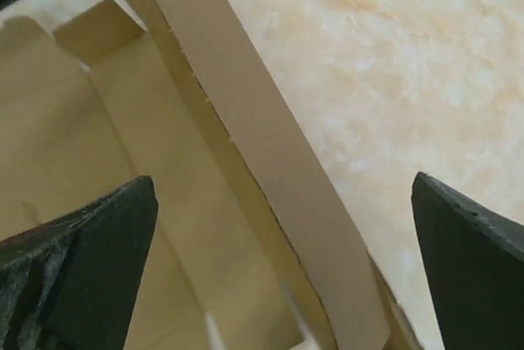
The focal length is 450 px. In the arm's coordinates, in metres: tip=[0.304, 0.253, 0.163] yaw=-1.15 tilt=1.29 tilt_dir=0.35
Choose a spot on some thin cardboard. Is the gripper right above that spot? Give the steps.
Thin cardboard: at (175, 103)
Spot straight below the gripper: (269, 201)
Error right in the image ≈ -0.039 m
Error up in the image ≈ 0.092 m
Image right, in the arm's axes = (cos(yaw), sin(yaw)) = (cos(-1.15), sin(-1.15)) = (0.408, -0.913)
Image up, in the arm's axes = (-sin(yaw), cos(yaw)) = (0.913, 0.408)
Move = error right × image right + error up × image up = -0.039 × (0.408, -0.913) + 0.092 × (0.913, 0.408) = (0.068, 0.073) m
New position = tip + move = (0.304, 0.253) + (0.068, 0.073) = (0.372, 0.326) m
Distance to move = √(0.068² + 0.073²) = 0.100 m
Lined up (within 0.02 m)? 0.100 ≥ 0.02, so no
